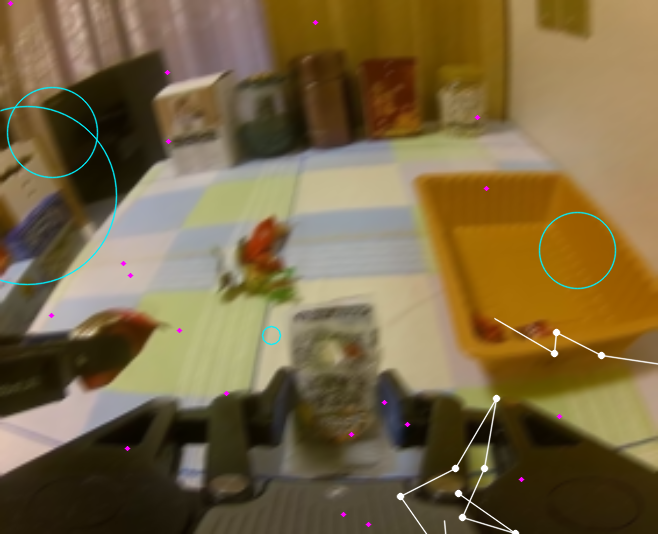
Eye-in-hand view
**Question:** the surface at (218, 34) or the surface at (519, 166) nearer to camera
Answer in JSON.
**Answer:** {"value": "surface at (519, 166)"}

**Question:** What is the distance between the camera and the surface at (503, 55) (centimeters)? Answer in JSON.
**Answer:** {"value_cm": 65.0}

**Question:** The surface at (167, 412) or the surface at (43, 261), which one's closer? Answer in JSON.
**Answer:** {"value": "surface at (167, 412)"}

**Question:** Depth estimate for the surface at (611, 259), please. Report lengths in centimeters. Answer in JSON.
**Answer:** {"value_cm": 30.1}

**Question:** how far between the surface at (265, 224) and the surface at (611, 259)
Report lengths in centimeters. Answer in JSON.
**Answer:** {"value_cm": 41.2}

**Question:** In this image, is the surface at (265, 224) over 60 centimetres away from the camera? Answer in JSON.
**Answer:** {"value": false}

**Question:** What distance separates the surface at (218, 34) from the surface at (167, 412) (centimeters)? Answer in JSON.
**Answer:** {"value_cm": 172.3}

